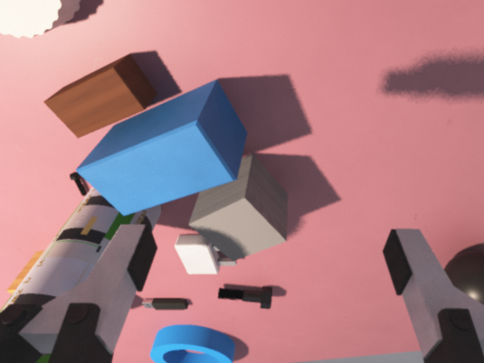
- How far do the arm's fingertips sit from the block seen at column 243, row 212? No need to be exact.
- About 87 mm.
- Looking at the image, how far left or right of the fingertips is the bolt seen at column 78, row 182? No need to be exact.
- 146 mm left.
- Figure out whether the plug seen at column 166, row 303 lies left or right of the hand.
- Left.
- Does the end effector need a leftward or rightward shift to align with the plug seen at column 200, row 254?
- Left.
